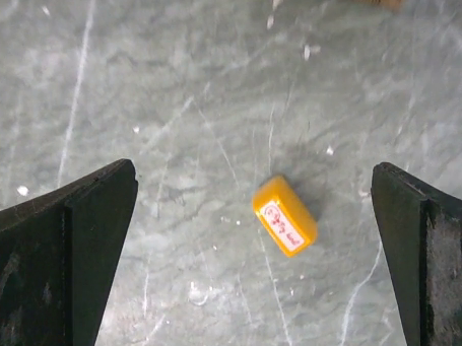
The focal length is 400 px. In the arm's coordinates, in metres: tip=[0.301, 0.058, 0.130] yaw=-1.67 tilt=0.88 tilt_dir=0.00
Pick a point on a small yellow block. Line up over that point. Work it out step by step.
Small yellow block: pixel (277, 205)
Spot straight below the gripper: (285, 144)
Error right in the image ≈ 0.000 m
Error up in the image ≈ -0.030 m
Image right, in the arm's axes = (cos(yaw), sin(yaw)) = (cos(-1.67), sin(-1.67)) = (-0.099, -0.995)
Image up, in the arm's axes = (-sin(yaw), cos(yaw)) = (0.995, -0.099)
Move = error right × image right + error up × image up = 0.000 × (-0.099, -0.995) + (-0.030) × (0.995, -0.099) = (-0.030, 0.003) m
Target = tip + move = (0.301, 0.058) + (-0.030, 0.003) = (0.271, 0.061) m
Distance to move = √((-0.030)² + 0.003²) = 0.030 m
Lined up already (within 0.02 m)? 0.030 ≥ 0.02, so no
